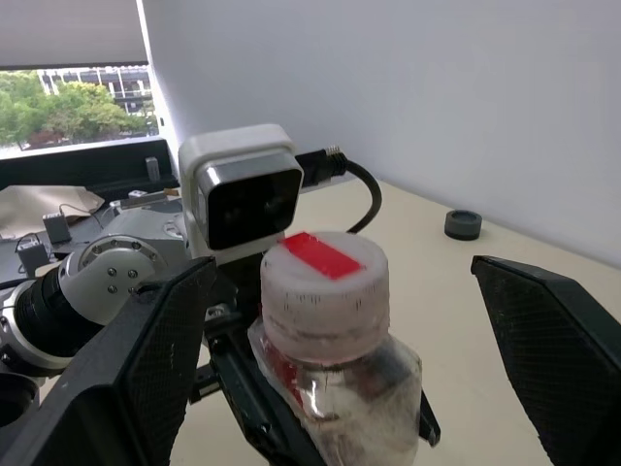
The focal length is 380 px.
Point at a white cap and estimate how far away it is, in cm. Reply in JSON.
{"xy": [322, 319], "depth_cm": 10.0}
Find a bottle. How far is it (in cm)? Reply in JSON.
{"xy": [326, 351], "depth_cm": 10.5}
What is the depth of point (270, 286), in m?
0.107
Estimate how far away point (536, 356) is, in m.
0.077
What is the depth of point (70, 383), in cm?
5.7
